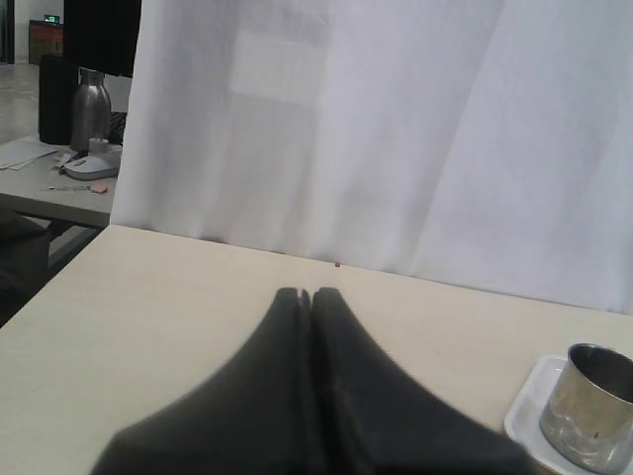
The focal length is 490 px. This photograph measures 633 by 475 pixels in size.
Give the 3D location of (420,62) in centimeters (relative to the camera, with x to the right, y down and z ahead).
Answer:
(13.1, -18.9, 60.6)

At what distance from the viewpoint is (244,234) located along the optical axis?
68.0cm

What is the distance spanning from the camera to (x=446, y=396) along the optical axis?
48.0 cm

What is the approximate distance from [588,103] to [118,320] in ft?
2.030

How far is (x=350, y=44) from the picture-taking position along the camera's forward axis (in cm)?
59.6

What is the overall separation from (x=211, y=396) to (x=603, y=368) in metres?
0.507

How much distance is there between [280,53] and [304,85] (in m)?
0.047

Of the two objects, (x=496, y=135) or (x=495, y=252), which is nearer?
(x=496, y=135)

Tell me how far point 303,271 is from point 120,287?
23.2cm

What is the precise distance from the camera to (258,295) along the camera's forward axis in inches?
22.81

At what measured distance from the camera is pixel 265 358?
0.266 feet

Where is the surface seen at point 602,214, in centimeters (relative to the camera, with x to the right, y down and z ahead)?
(40.3, -0.1, 68.9)

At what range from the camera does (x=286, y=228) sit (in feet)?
2.224

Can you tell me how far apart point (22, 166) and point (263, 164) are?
41.9 centimetres

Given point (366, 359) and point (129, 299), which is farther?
point (129, 299)

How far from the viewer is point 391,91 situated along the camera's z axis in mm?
617

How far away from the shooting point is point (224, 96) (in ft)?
2.009

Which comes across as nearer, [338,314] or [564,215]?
[338,314]

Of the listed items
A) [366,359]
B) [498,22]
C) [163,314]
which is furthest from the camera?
[498,22]

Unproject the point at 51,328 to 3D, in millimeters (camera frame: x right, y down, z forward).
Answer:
(-242, 104, 453)

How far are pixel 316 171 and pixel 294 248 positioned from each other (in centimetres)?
11.8

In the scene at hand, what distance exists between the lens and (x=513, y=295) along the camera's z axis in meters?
0.727

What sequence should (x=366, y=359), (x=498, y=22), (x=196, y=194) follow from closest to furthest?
(x=366, y=359), (x=498, y=22), (x=196, y=194)
